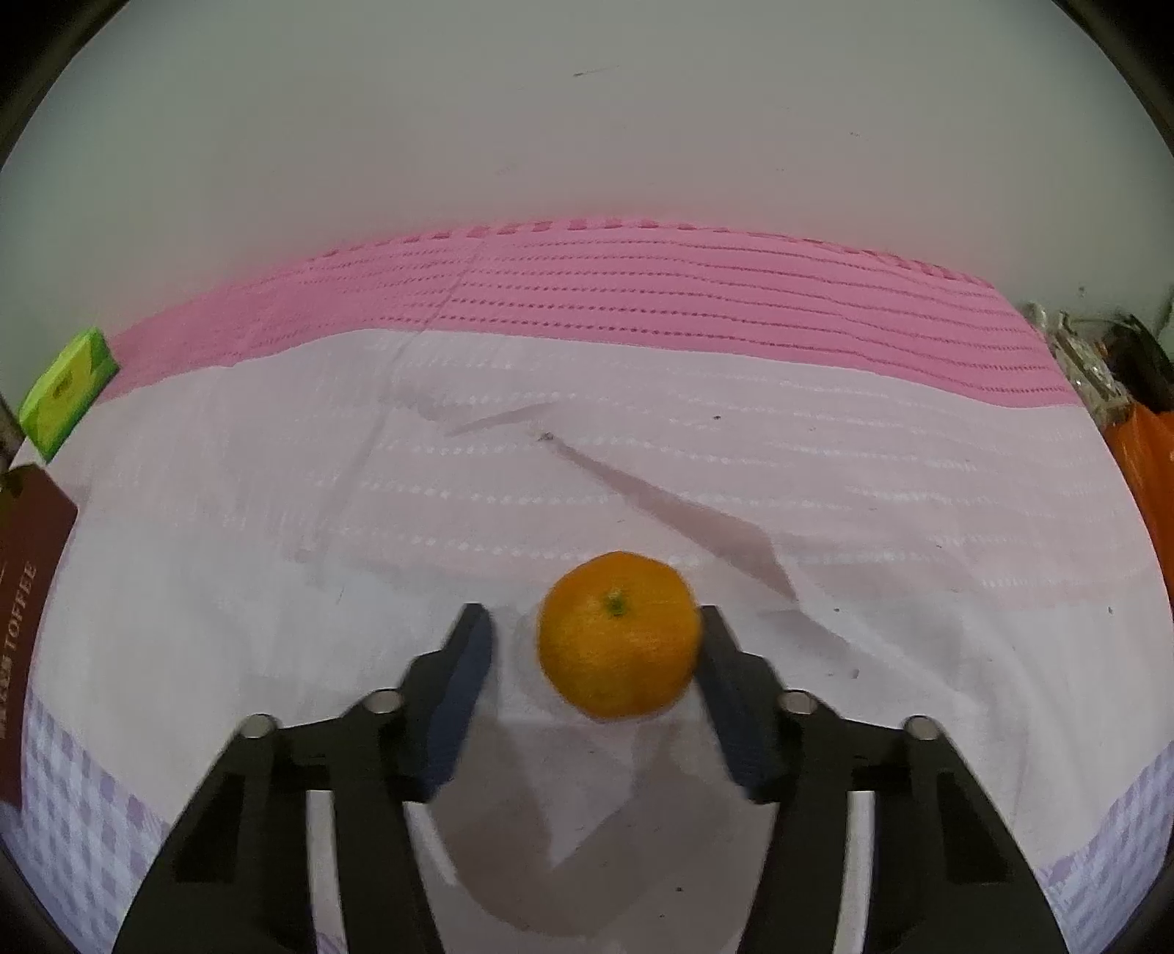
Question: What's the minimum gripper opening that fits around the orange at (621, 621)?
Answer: 3.8 centimetres

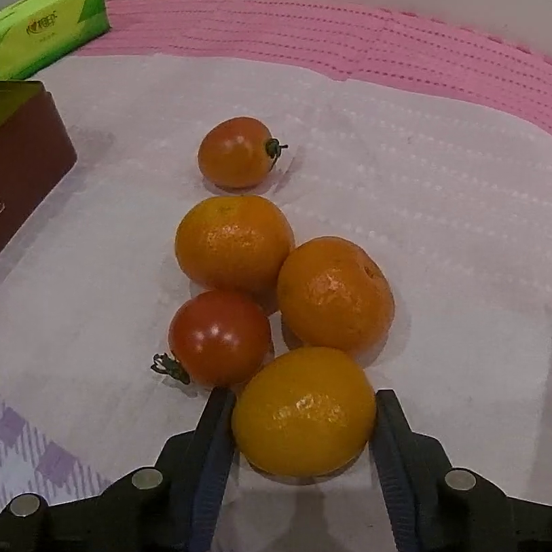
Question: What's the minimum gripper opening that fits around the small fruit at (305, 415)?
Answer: 3.9 centimetres

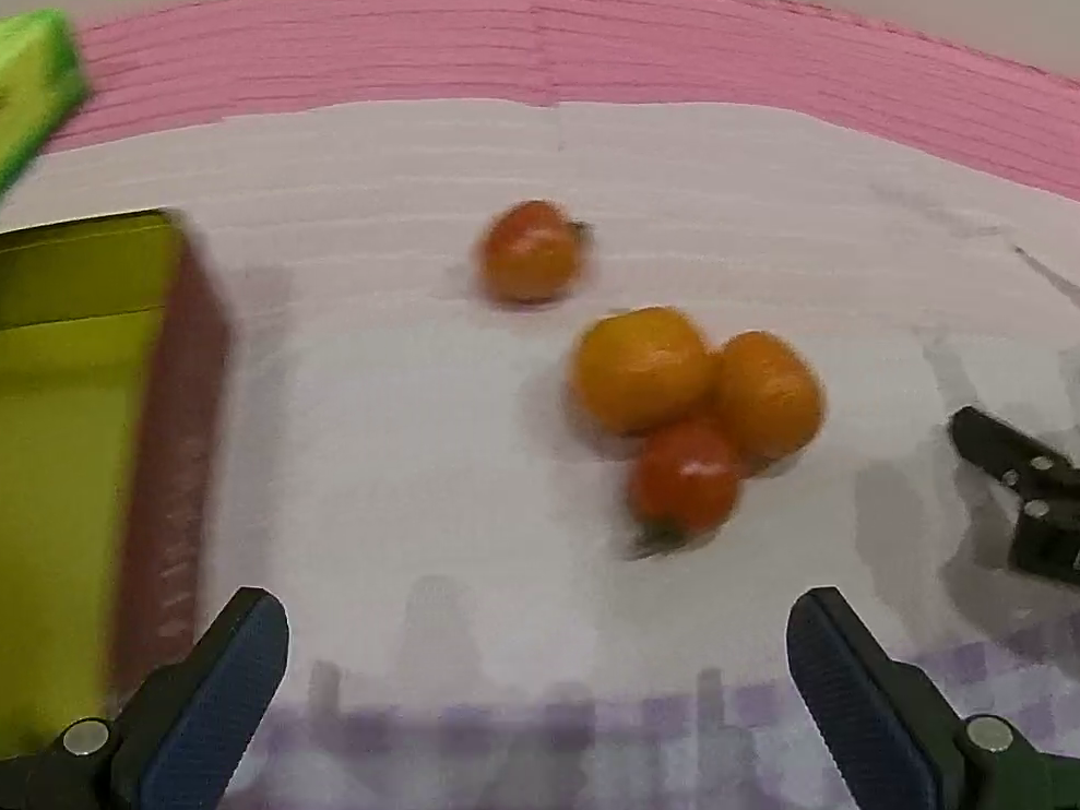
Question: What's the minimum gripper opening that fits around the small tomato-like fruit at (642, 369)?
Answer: 3.6 centimetres

